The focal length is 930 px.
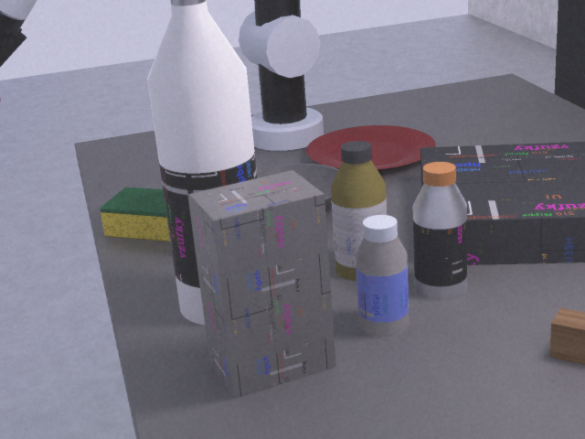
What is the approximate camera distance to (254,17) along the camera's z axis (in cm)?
128.4

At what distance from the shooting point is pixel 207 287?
2.511ft

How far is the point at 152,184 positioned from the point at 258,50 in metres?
0.230

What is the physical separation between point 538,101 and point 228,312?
2.772ft

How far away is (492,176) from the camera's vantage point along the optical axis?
1029 millimetres

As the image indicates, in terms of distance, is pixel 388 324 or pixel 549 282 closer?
pixel 388 324

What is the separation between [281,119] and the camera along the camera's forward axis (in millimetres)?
1301

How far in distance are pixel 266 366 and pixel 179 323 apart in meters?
0.149

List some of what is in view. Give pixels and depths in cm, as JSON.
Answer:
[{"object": "plate", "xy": [383, 141], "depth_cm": 129.9}, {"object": "bottle", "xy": [355, 203], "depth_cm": 90.5}, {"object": "block", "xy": [576, 337], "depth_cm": 77.1}]

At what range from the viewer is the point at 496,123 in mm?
1345

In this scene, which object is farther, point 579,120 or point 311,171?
point 579,120

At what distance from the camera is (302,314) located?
768 mm

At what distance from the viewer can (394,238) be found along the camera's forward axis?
2.673 feet

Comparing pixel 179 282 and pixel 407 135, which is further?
pixel 407 135

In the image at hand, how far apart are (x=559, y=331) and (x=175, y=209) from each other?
350 millimetres

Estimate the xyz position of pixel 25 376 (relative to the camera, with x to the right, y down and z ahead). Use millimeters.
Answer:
(-693, 406, 2416)

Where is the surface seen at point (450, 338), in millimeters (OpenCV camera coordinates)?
(140, 106, 829)

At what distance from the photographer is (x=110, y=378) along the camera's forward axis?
237.8 centimetres
